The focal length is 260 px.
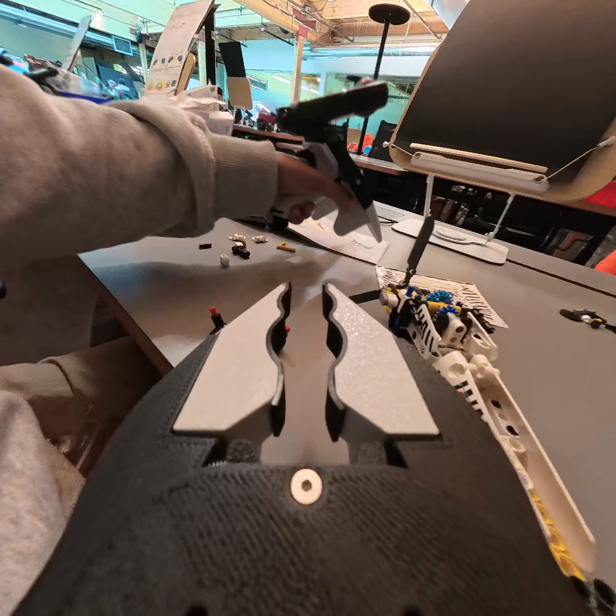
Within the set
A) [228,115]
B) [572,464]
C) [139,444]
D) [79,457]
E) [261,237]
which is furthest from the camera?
[228,115]

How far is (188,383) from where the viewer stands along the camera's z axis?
75 millimetres

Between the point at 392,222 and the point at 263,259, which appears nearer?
the point at 263,259

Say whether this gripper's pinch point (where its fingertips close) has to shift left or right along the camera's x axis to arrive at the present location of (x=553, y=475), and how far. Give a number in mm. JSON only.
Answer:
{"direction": "right", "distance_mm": 99}

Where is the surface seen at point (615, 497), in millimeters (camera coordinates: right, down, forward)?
(178, 110, 150)

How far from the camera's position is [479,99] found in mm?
431

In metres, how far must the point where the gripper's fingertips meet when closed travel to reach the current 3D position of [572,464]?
0.202

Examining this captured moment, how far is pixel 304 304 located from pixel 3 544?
22.6cm

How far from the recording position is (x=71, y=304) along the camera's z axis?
0.705m

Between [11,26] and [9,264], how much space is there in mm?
7075

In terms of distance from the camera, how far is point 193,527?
4.5 cm

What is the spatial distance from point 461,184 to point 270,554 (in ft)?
6.883

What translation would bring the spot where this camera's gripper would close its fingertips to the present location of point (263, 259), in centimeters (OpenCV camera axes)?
(-5.9, -4.9, 18.6)

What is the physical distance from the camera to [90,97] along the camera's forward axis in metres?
1.366

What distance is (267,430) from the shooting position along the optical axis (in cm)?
7.2

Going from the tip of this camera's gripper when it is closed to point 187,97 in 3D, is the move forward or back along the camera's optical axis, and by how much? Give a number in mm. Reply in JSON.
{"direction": "forward", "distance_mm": 368}

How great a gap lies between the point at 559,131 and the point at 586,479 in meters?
0.466

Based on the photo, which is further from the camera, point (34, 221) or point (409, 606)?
point (34, 221)

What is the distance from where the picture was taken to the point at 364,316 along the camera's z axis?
10.4cm

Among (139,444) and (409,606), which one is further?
(139,444)

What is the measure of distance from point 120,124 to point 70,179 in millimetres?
60

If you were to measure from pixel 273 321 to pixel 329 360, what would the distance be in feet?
0.380

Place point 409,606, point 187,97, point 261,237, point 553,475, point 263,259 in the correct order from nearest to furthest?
point 409,606 → point 553,475 → point 263,259 → point 261,237 → point 187,97

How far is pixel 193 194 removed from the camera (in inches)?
9.68

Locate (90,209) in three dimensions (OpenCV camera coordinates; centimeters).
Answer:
(-16.7, -7.6, 19.8)

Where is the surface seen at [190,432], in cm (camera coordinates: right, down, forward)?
(-2.9, 3.1, 6.3)

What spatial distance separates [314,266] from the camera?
346 mm
